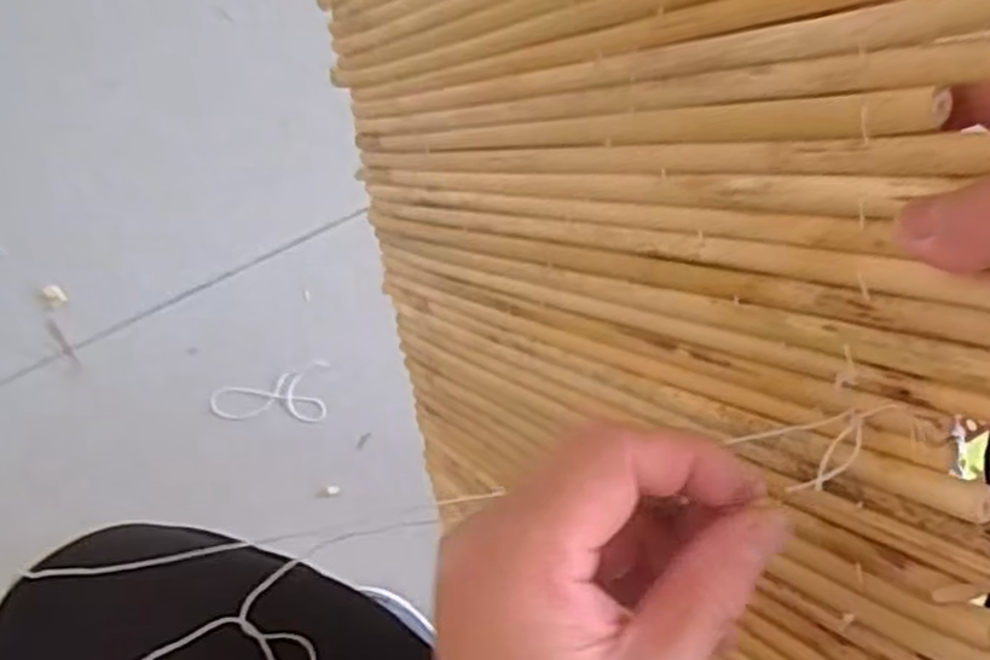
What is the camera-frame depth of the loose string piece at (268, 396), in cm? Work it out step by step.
Opposite edges: (208, 402), (326, 402)
Physical size parallel to the image plane ≈ 10.6 cm
Apparent size = 326 - 208 = 118 px
Focal length ≈ 870 px
Depth = focal length * physical size / apparent size = 870 * 10.6 / 118 = 78.2 cm
